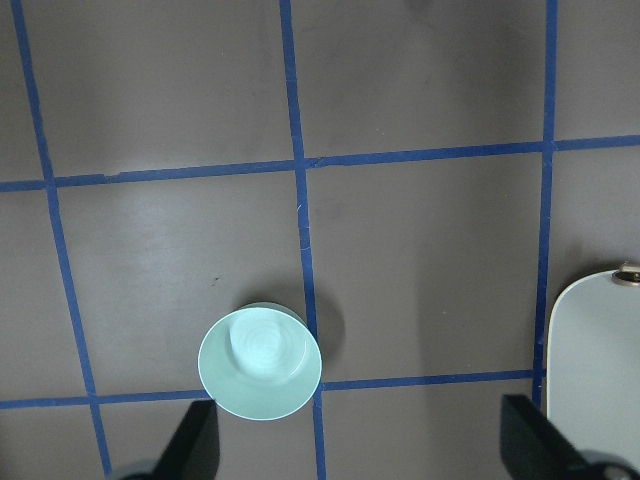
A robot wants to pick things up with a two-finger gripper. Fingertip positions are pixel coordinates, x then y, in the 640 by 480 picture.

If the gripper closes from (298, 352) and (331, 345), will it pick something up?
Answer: Yes

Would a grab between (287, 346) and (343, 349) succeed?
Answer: Yes

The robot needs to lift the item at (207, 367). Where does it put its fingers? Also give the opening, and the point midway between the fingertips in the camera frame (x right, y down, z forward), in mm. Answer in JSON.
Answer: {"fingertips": [[296, 363], [329, 372]], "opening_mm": 35, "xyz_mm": [-10, 131, 475]}

